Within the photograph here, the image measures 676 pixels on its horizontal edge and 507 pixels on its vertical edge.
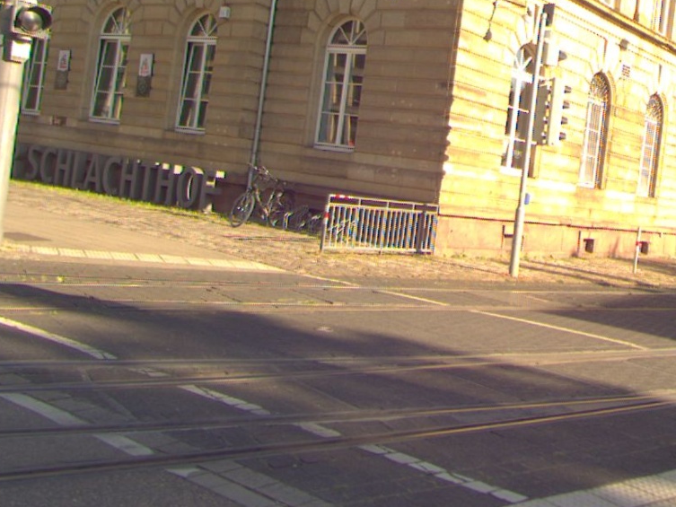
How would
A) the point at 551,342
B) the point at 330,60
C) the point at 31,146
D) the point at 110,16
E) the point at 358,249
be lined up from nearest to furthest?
the point at 551,342 → the point at 358,249 → the point at 330,60 → the point at 110,16 → the point at 31,146

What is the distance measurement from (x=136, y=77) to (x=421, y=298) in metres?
13.4

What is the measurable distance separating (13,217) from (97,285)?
6328 millimetres

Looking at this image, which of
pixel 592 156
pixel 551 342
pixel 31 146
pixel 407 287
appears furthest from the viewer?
pixel 31 146

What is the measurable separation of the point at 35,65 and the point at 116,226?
12149mm

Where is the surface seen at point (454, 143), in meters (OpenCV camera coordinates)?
(2.23, -2.02, 16.87)

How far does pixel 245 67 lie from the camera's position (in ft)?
65.4

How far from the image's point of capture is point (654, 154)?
24030 millimetres

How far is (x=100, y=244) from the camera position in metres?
13.3

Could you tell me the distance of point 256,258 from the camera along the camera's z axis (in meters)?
13.9

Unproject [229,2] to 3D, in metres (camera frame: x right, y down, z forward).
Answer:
(-2.34, -5.38, 20.31)

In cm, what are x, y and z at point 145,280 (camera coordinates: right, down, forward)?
(-208, 27, 1076)

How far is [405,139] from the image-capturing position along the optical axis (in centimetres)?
1741

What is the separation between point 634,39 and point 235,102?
397 inches

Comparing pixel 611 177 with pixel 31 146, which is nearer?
pixel 611 177

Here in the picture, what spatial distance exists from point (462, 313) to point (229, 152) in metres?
10.8

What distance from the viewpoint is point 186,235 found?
15749 mm

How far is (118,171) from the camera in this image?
22915mm

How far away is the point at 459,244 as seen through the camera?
1731 centimetres

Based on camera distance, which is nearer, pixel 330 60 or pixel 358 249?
pixel 358 249

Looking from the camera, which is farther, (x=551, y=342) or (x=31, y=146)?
(x=31, y=146)

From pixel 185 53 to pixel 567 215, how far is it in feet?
31.9

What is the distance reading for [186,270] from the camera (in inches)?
472
